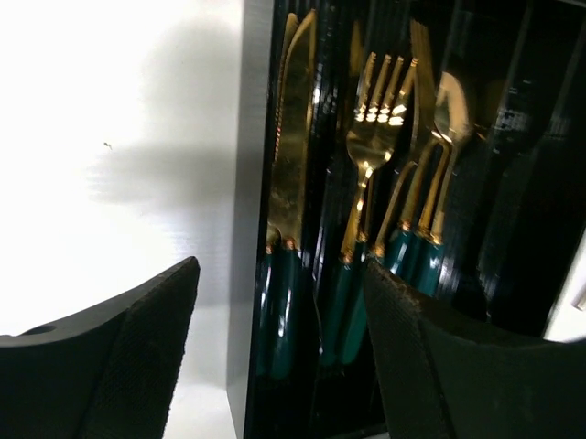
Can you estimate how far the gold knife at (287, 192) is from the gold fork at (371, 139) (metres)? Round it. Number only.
0.05

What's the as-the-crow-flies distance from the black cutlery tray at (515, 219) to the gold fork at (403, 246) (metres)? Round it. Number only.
0.12

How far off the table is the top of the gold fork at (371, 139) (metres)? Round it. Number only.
0.04

